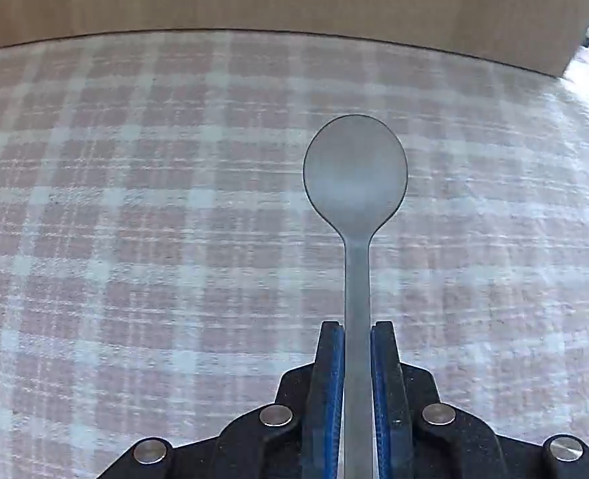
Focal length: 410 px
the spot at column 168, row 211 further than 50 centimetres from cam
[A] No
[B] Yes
A
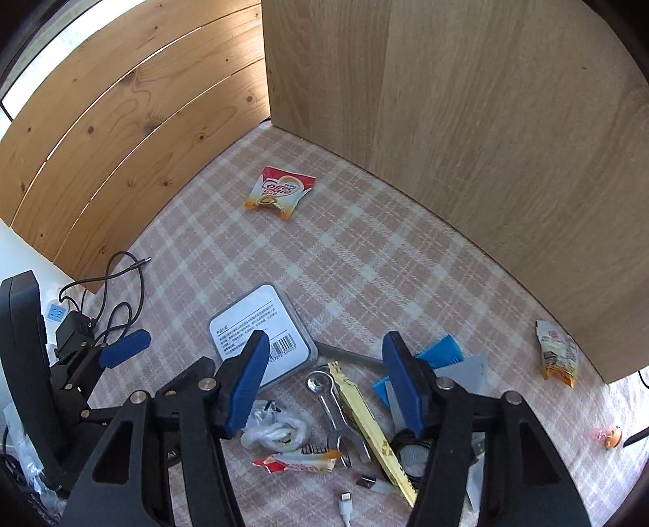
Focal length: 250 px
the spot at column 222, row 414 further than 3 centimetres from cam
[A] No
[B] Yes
B
